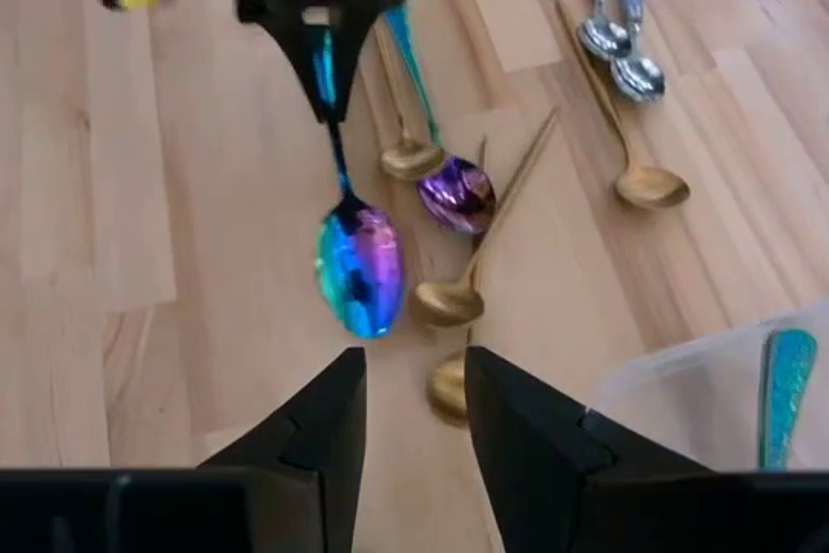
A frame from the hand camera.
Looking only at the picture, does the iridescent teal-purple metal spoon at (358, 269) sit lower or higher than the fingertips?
Higher.

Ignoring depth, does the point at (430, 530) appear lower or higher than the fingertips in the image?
Lower.

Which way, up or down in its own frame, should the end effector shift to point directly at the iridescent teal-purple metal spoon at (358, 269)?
Down.

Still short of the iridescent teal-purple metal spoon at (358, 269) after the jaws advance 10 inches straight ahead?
No.

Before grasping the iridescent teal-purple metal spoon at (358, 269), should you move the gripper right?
No.

